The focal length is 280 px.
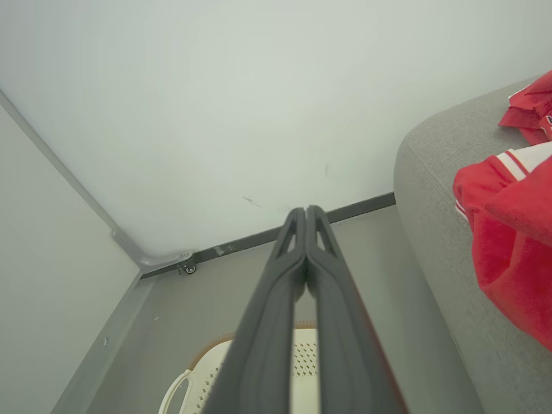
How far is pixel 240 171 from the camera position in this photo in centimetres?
93.4

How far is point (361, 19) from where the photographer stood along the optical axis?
0.672 m

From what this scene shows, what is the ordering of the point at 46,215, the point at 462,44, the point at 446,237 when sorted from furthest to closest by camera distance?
the point at 46,215 → the point at 462,44 → the point at 446,237

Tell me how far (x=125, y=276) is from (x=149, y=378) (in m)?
0.412

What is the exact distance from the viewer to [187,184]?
0.980 metres

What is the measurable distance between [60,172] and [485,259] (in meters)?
1.171

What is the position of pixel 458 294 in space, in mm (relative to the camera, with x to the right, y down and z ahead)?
(218, 104, 318)

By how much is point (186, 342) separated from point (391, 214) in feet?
2.485

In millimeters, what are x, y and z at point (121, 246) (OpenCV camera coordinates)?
(-583, 149, 1091)

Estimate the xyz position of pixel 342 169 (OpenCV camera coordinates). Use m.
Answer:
(0.212, -0.118, 0.898)

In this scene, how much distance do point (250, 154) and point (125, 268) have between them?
646 mm

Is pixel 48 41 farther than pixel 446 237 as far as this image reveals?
Yes

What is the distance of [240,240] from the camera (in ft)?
3.588

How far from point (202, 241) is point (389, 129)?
0.770 metres

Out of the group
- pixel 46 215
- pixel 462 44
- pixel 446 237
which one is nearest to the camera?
pixel 446 237

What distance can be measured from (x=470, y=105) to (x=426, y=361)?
1.607ft

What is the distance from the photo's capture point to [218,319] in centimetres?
86.0

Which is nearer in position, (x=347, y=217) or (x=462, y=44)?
(x=462, y=44)

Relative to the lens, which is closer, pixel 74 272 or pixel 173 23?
pixel 173 23

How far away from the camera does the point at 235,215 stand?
3.396 feet

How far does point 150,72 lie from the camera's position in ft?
2.613

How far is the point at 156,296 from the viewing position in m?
1.086

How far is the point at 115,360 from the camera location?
0.892 meters
